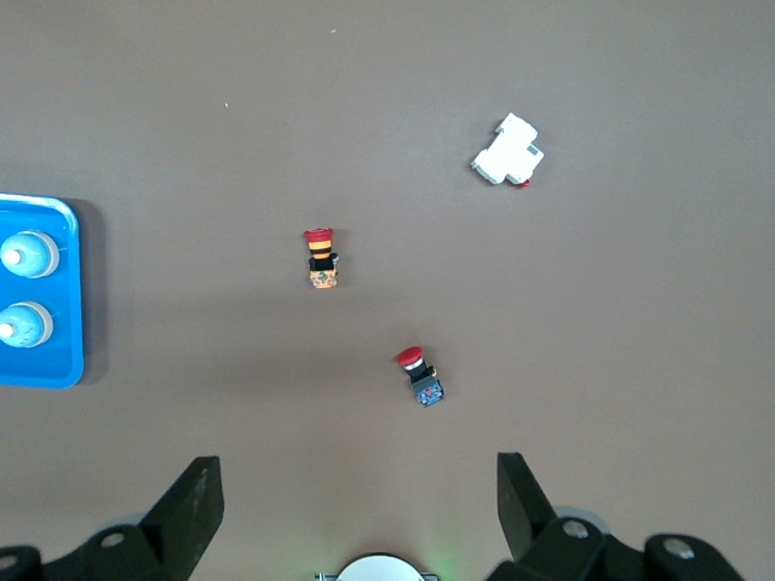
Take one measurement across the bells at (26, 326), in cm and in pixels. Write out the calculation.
True size: about 6.1 cm
Edge pixels: (26, 303), (26, 347)
Apparent size = 347 - 303 = 44 px
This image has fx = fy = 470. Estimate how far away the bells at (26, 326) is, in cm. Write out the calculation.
Depth = focal length * true size / apparent size = 470 * 6.1 / 44 = 65.2 cm
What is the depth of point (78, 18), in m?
0.59
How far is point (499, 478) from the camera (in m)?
0.14
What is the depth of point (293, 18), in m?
0.59
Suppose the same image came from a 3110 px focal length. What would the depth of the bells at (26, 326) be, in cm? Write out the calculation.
Depth = focal length * true size / apparent size = 3110 * 6.1 / 44 = 431.2 cm
